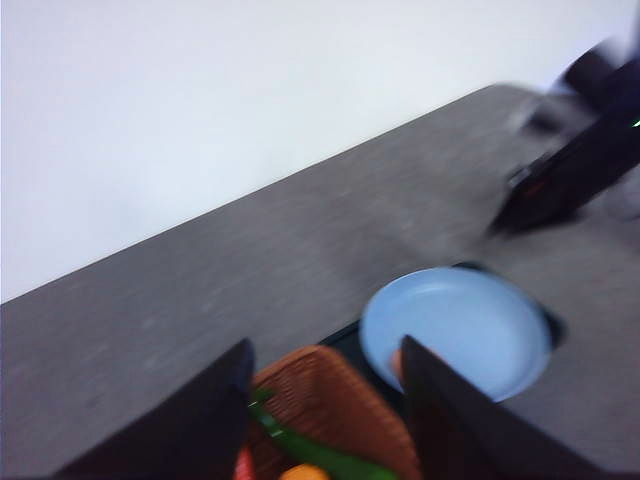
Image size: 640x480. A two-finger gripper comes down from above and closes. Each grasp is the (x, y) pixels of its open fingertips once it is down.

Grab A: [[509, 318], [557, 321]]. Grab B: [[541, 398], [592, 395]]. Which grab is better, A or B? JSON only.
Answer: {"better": "A", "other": "misses"}

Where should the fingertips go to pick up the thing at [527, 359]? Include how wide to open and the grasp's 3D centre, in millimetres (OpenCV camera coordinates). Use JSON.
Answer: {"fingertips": [[436, 299], [441, 265]], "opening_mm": 69, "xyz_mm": [147, 59, 628]}

